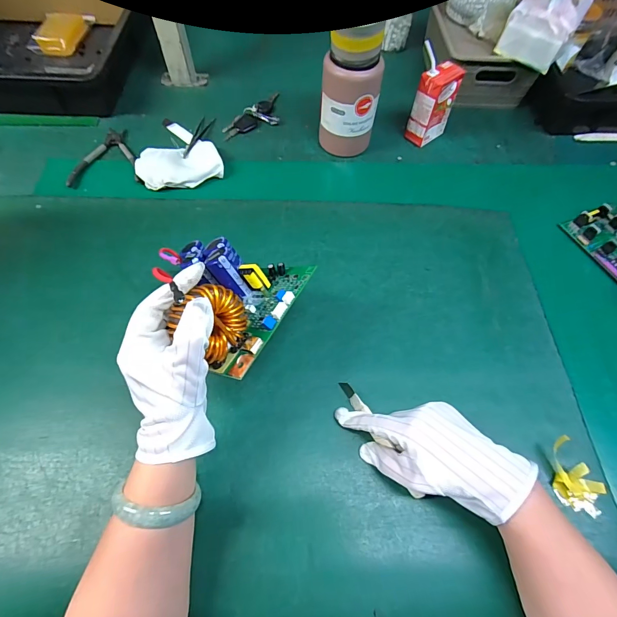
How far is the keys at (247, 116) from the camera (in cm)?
63.4
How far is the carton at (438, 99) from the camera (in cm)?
56.9
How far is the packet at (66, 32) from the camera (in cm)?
72.1
